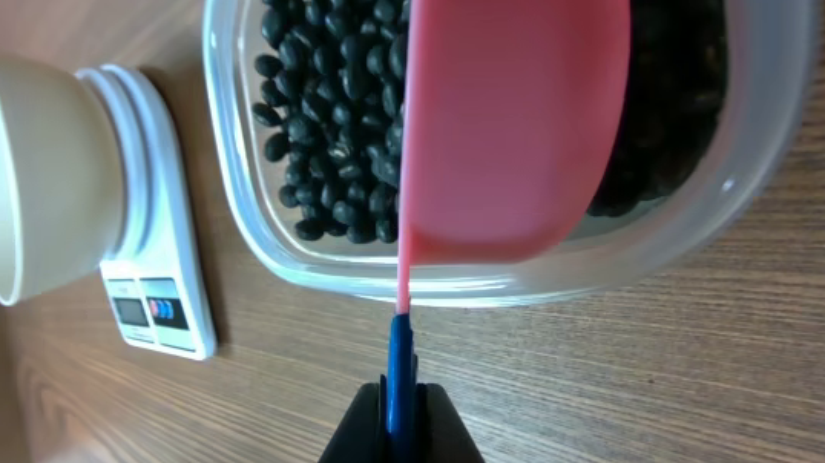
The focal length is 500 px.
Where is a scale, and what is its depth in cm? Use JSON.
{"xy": [152, 273], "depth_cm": 36.0}
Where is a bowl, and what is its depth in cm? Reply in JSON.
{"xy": [615, 250], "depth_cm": 9.4}
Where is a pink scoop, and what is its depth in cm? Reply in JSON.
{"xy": [520, 32], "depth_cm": 8.2}
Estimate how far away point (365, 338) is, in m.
0.251
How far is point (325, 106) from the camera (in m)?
0.164
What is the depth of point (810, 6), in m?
0.071
